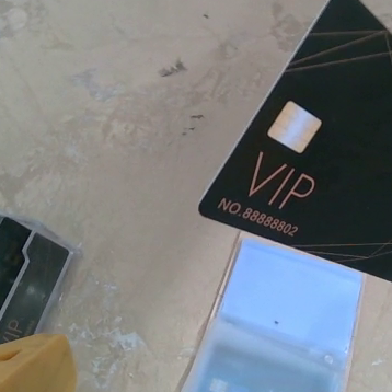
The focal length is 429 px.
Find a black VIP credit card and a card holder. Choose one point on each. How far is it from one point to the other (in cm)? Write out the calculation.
Black VIP credit card: at (336, 182), depth ≈ 10.4 cm
Card holder: at (288, 309), depth ≈ 31.3 cm
Gap across the image ≈ 8.9 cm
Depth gap = 31.3 - 10.4 = 20.9 cm
Total distance = sqrt(gap across the image^2 + depth gap^2) = sqrt(8.9^2 + 20.9^2) = 22.7 cm
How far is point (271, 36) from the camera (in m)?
0.49
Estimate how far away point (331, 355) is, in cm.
29.7
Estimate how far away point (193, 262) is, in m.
0.34
